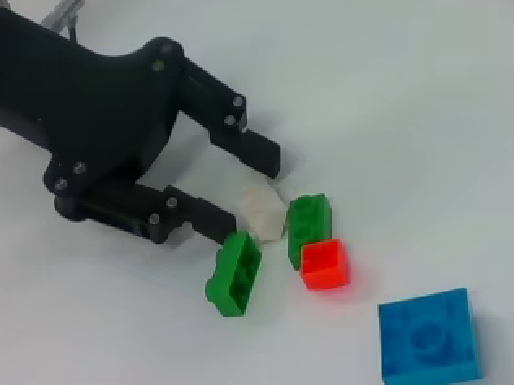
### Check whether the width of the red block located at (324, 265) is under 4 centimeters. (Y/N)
Y

